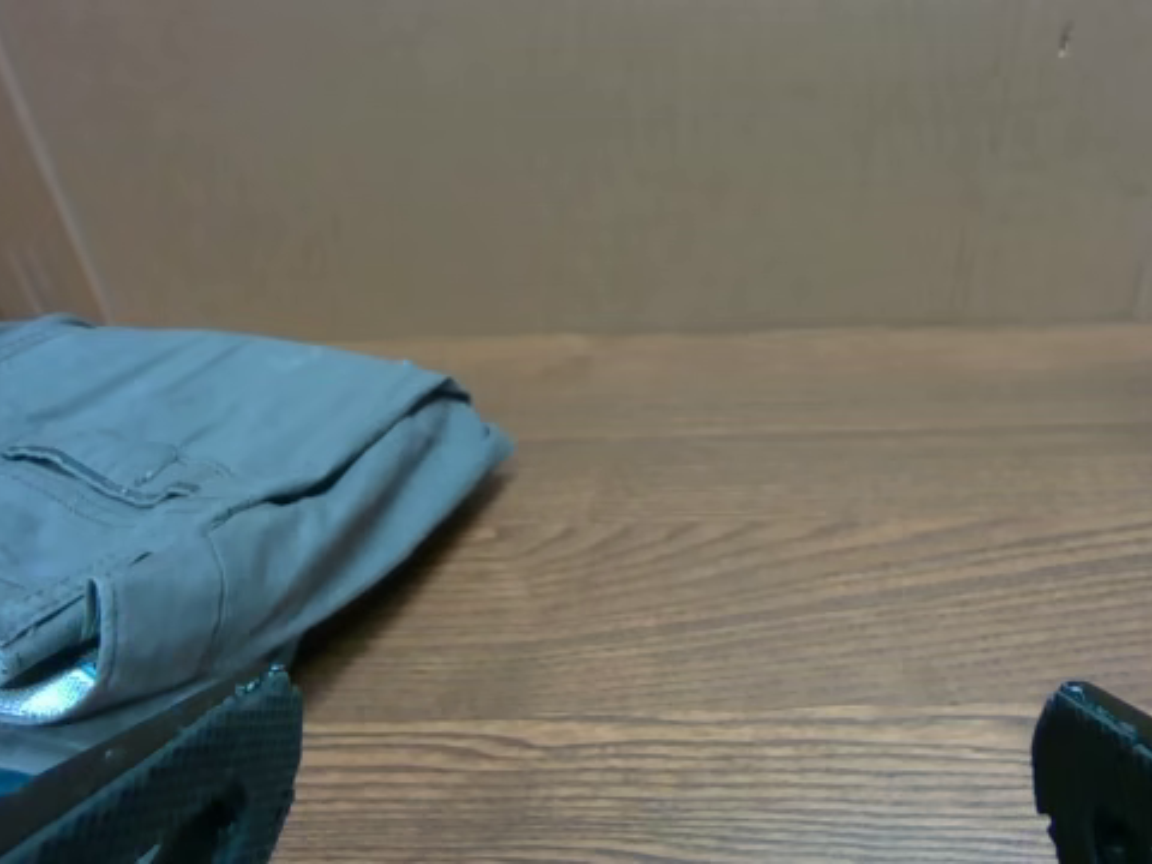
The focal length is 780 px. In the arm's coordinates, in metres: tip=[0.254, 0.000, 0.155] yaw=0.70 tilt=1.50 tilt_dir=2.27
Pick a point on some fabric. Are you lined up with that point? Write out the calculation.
Fabric: at (178, 481)
Going straight down, the gripper lands: below the image
Error right in the image ≈ -0.215 m
Error up in the image ≈ 0.212 m
Image right, in the arm's axes = (cos(yaw), sin(yaw)) = (cos(0.70), sin(0.70)) = (0.765, 0.644)
Image up, in the arm's axes = (-sin(yaw), cos(yaw)) = (-0.644, 0.765)
Move = error right × image right + error up × image up = -0.215 × (0.765, 0.644) + 0.212 × (-0.644, 0.765) = (-0.301, 0.024) m
New position = tip + move = (0.254, 0.000) + (-0.301, 0.024) = (-0.047, 0.024) m
Length of the move = √((-0.301)² + 0.024²) = 0.302 m
Lined up (within 0.02 m)? 0.302 ≥ 0.02, so no
